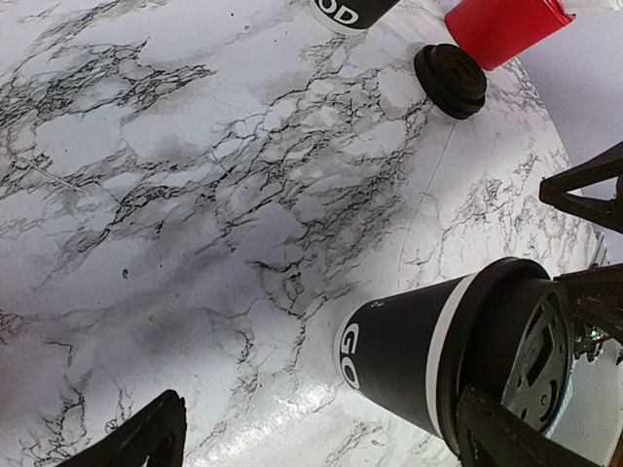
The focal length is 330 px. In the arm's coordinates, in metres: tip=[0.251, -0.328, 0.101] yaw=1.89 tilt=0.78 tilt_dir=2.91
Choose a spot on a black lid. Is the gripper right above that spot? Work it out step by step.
Black lid: pixel (451, 77)
Where the gripper would land: (246, 365)
Gap right in the image ≈ 0.180 m
Gap up in the image ≈ 0.244 m
Image right, in the arm's axes = (cos(yaw), sin(yaw)) = (cos(1.89), sin(1.89)) = (-0.314, 0.949)
Image up, in the arm's axes = (-sin(yaw), cos(yaw)) = (-0.949, -0.314)
Move = gap right · image right + gap up · image up = 0.180 · (-0.314, 0.949) + 0.244 · (-0.949, -0.314) = (-0.288, 0.094) m
Target = tip + move = (0.251, -0.328) + (-0.288, 0.094) = (-0.037, -0.234) m
Distance to move = √((-0.288)² + 0.094²) = 0.303 m
Lined up (within 0.02 m)? 0.303 ≥ 0.02, so no
